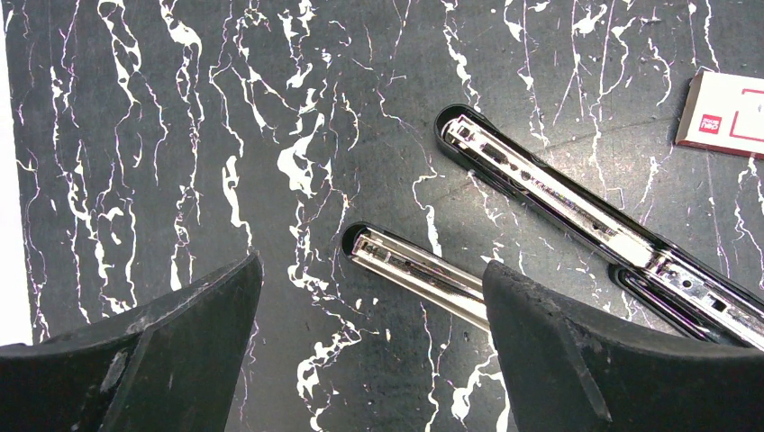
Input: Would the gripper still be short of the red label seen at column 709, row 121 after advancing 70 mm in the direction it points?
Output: yes
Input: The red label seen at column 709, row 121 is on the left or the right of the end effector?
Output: right
